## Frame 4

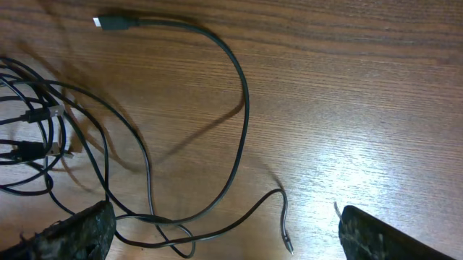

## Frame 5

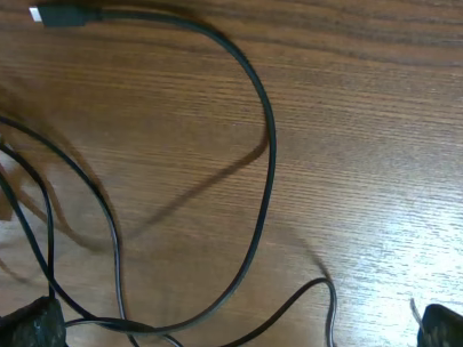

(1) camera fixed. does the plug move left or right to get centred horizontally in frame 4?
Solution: Right
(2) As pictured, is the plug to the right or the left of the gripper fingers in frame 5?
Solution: Left
